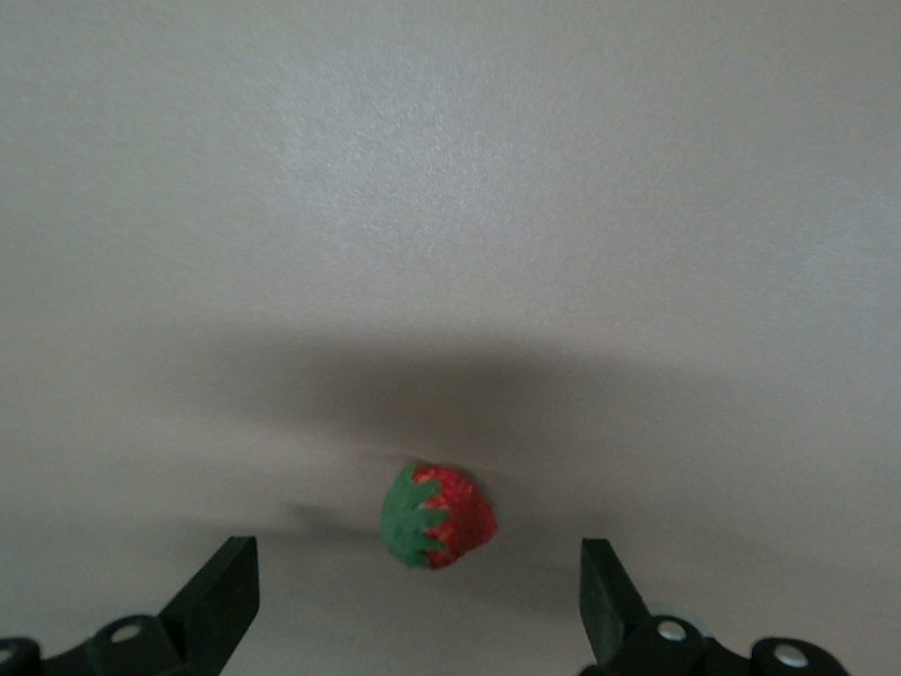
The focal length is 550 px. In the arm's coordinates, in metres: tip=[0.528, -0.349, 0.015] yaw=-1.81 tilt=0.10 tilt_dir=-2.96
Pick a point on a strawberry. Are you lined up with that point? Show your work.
Strawberry: pixel (437, 516)
Spot straight below the gripper: (420, 550)
Gap right in the image: about 0.006 m
Gap up in the image: about 0.011 m
Image right, in the arm's axes = (cos(yaw), sin(yaw)) = (cos(-1.81), sin(-1.81)) = (-0.237, -0.972)
Image up, in the arm's axes = (-sin(yaw), cos(yaw)) = (0.972, -0.237)
Move = gap right * image right + gap up * image up = 0.006 * (-0.237, -0.972) + 0.011 * (0.972, -0.237) = (0.009, -0.008) m
New position = tip + move = (0.528, -0.349) + (0.009, -0.008) = (0.537, -0.357) m
Length of the move = sqrt(0.009^2 + (-0.008)^2) = 0.012 m
Lined up (within 0.02 m)? 0.012 < 0.02, so yes
